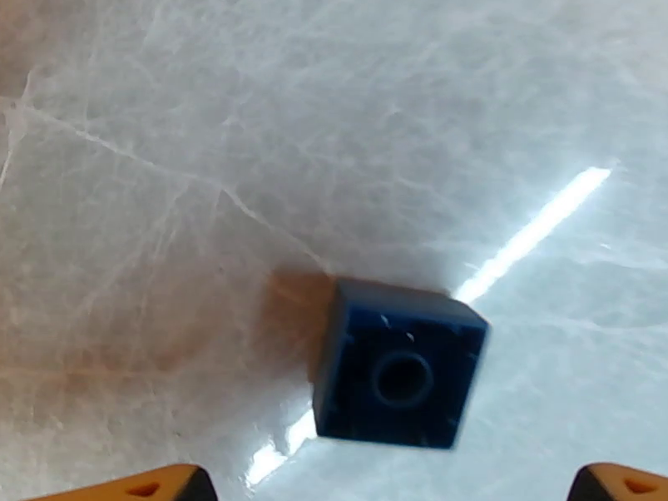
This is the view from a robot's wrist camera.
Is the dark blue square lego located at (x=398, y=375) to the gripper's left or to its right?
right
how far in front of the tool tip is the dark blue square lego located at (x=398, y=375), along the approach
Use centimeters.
2.7
